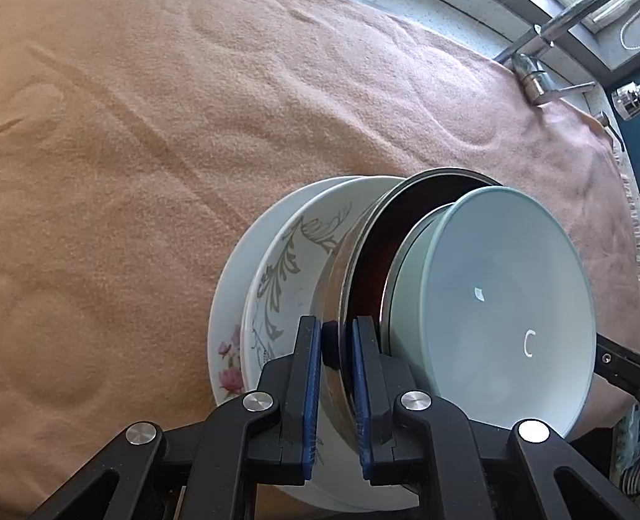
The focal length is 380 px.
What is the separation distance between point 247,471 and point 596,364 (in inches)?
6.90

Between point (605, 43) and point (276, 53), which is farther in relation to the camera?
point (605, 43)

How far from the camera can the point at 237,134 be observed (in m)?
0.230

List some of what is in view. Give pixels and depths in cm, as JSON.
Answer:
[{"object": "peach towel", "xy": [145, 113], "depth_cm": 20.6}, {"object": "steel bowl", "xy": [346, 265], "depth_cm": 12.5}, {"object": "floral bowl", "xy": [290, 262], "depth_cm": 18.7}, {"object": "white plate", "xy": [226, 311], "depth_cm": 17.8}, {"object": "pale blue-green bowl", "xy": [492, 299], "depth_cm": 14.5}]

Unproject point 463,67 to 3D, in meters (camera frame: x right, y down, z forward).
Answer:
(0.159, -0.211, 0.361)

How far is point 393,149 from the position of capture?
27.4cm

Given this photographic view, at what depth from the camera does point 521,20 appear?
46.7 cm

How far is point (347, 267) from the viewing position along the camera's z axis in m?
0.125

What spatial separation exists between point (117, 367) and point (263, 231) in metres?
0.108

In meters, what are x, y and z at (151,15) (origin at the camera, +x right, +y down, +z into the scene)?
(-0.130, -0.178, 0.221)

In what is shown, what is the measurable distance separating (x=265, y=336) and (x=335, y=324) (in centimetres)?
6.3

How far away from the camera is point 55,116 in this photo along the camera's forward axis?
181 millimetres

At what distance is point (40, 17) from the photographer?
18.2 centimetres

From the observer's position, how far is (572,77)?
568mm

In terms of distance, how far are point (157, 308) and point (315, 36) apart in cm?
24.5

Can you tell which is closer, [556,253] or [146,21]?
[556,253]

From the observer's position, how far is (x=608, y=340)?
0.151 m

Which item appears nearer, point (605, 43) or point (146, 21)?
point (146, 21)
